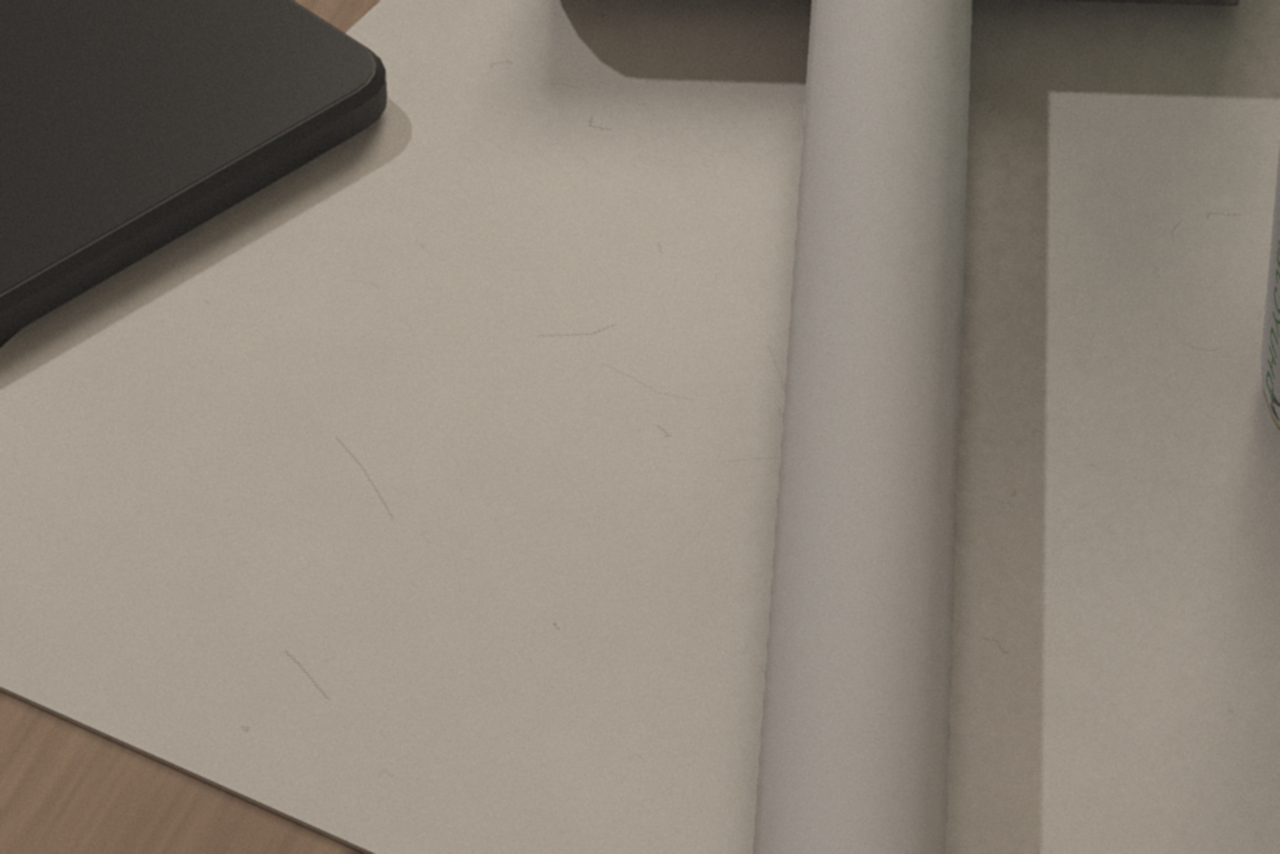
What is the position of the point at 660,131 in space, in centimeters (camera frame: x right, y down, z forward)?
(0.3, -4.6, 80.2)

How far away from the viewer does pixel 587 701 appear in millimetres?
705

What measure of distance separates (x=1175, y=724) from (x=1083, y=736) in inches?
0.51

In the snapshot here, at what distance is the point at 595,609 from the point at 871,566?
49 mm

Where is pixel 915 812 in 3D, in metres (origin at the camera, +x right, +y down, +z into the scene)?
(0.035, 0.049, 0.657)

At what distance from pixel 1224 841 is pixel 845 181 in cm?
12.4

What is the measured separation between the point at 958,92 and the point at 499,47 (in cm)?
8.3

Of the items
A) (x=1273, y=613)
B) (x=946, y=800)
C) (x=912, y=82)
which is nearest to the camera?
(x=946, y=800)

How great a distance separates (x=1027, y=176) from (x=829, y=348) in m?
0.080

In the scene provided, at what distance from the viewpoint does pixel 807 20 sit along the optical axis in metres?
0.823

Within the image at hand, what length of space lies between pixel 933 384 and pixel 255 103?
0.132 m

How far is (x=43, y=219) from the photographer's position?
77.3cm

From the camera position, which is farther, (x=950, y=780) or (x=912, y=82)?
(x=912, y=82)

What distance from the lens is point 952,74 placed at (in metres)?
0.778

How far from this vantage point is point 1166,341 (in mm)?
762

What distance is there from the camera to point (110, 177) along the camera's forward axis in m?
0.781

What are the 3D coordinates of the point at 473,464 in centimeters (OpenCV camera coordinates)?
(-2.4, 0.5, 74.3)

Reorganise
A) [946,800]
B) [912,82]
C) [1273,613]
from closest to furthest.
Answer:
[946,800]
[1273,613]
[912,82]

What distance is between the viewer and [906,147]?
75.7cm

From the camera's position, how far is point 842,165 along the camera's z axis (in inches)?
29.75

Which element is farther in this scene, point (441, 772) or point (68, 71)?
point (68, 71)

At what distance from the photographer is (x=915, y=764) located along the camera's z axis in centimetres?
66.3

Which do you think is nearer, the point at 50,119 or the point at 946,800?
the point at 946,800
